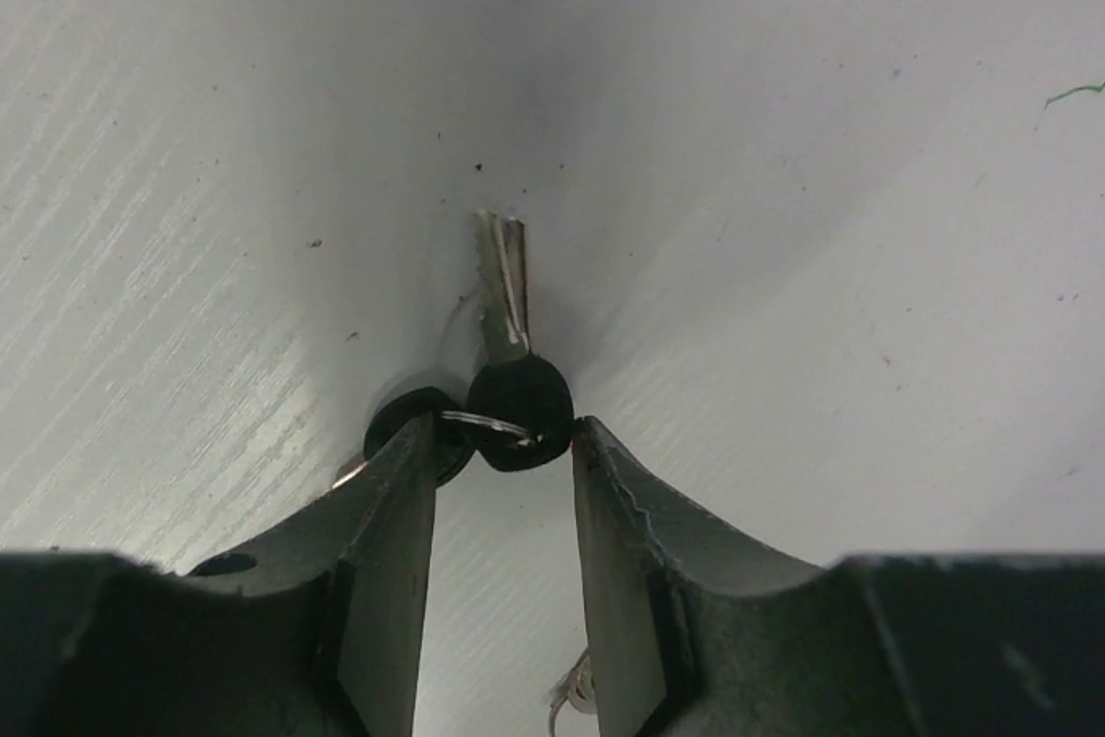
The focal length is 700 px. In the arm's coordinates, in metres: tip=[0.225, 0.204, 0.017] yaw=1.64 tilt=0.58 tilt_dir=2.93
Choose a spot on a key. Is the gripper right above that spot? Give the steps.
Key: at (516, 395)
Where the gripper would land: (503, 428)
Gap right in the picture ≈ 0.002 m
Gap up in the picture ≈ 0.007 m
Picture right, in the arm's axes = (cos(yaw), sin(yaw)) = (cos(1.64), sin(1.64)) = (-0.069, 0.998)
Picture up, in the arm's axes = (-sin(yaw), cos(yaw)) = (-0.998, -0.069)
Move = gap right × picture right + gap up × picture up = 0.002 × (-0.069, 0.998) + 0.007 × (-0.998, -0.069) = (-0.007, 0.002) m
New position = tip + move = (0.225, 0.204) + (-0.007, 0.002) = (0.218, 0.206) m
Distance to move = √((-0.007)² + 0.002²) = 0.007 m
Lined up (within 0.02 m)? 0.007 < 0.02, so yes
